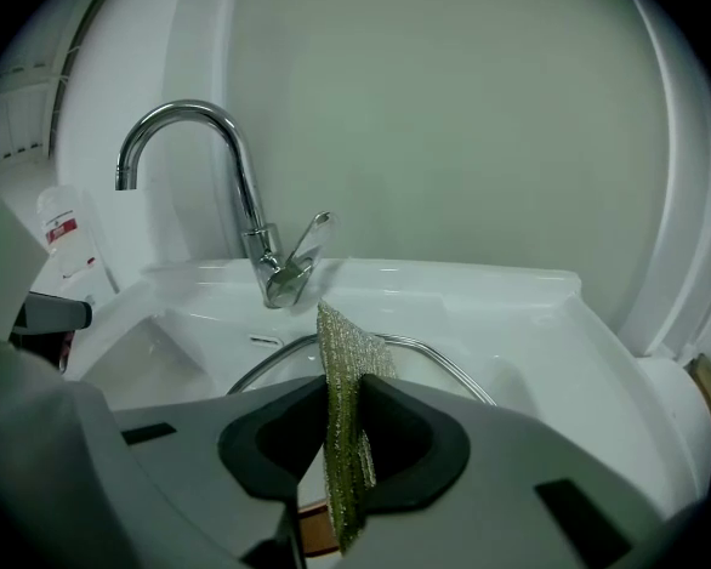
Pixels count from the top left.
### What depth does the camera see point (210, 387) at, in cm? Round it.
About 25 cm.

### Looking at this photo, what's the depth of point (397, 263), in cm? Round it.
The camera is 26 cm from point (397, 263).

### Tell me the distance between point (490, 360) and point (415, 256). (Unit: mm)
271 mm or so.

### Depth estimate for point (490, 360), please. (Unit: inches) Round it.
Maybe 7 in.

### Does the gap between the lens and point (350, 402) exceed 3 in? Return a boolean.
true

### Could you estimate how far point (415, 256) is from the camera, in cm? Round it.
Point (415, 256) sits about 40 cm away.

